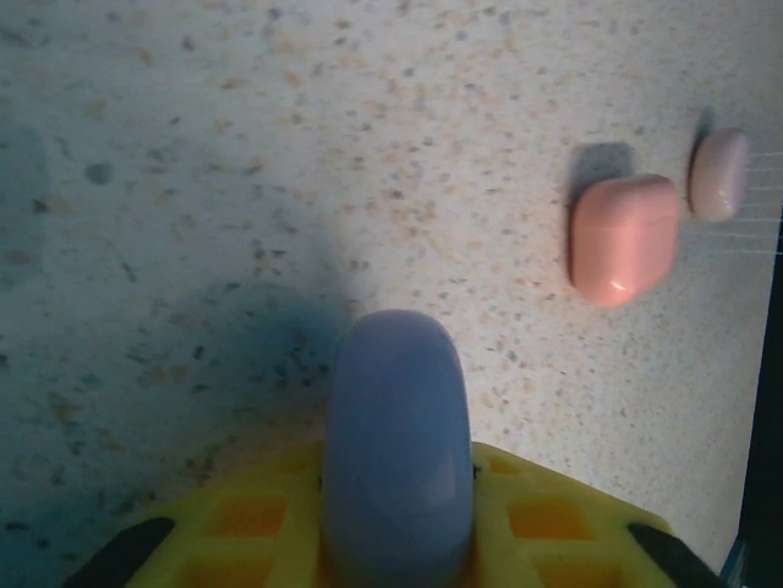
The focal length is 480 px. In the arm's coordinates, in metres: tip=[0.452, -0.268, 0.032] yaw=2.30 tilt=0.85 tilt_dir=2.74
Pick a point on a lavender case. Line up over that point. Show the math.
Lavender case: pixel (398, 429)
Going straight down, the gripper lands at: (340, 439)
Error right in the image ~ -0.020 m (measured in the arm's xy plane; from this camera angle, the point appears right of the landing spot)
Error up in the image ~ 0.021 m
Image right, in the arm's axes = (cos(yaw), sin(yaw)) = (cos(2.30), sin(2.30)) = (-0.666, 0.746)
Image up, in the arm's axes = (-sin(yaw), cos(yaw)) = (-0.746, -0.666)
Move = error right * image right + error up * image up = -0.020 * (-0.666, 0.746) + 0.021 * (-0.746, -0.666) = (-0.002, -0.029) m
Goal = tip + move = (0.452, -0.268) + (-0.002, -0.029) = (0.450, -0.297) m
Length of the move = sqrt((-0.002)**2 + (-0.029)**2) = 0.029 m
Lined up before moving (within 0.02 m)? 0.029 >= 0.02, so no
